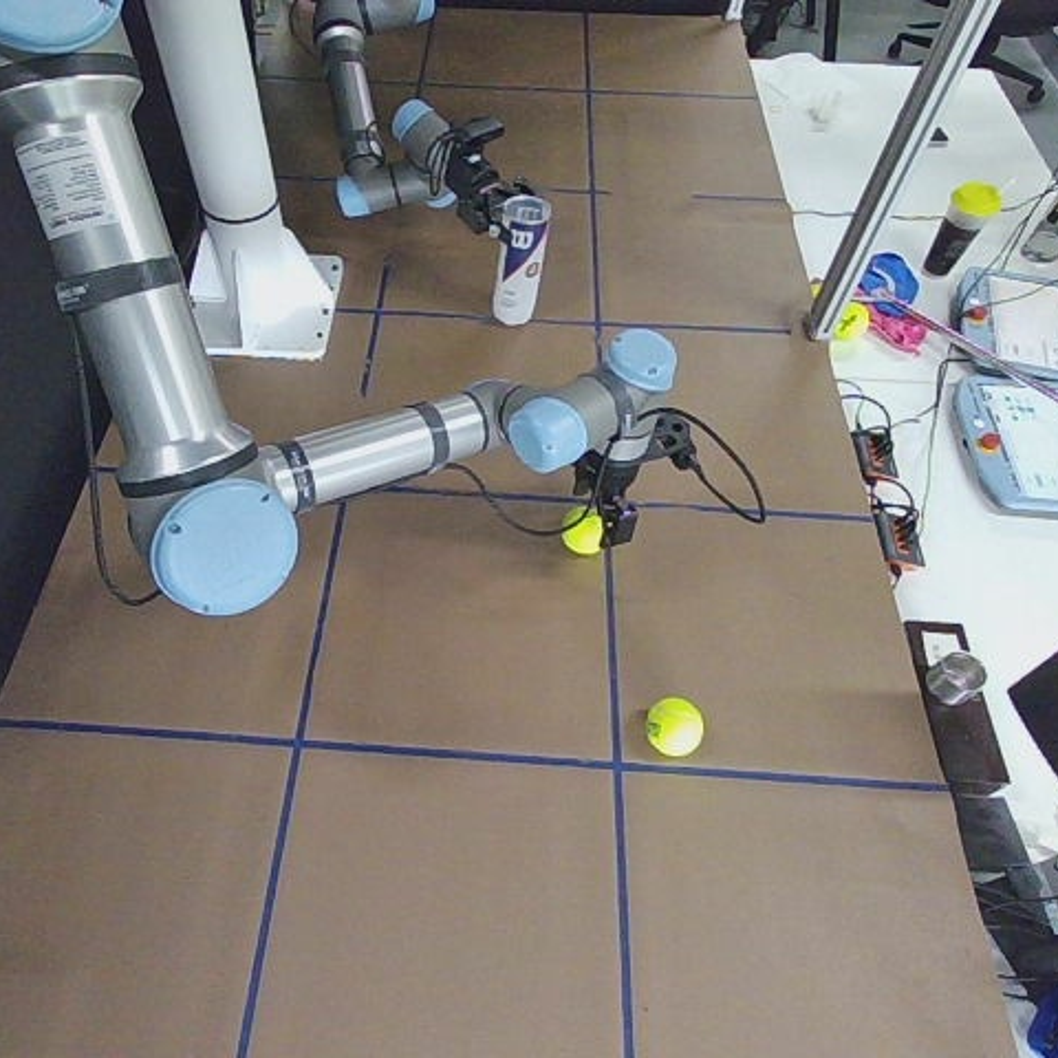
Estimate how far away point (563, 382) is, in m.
1.39
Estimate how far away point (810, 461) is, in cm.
128.3
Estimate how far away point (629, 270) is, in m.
1.56
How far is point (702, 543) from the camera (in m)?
1.20
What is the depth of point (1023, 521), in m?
1.34
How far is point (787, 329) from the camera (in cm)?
145.6
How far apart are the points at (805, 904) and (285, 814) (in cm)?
60.6
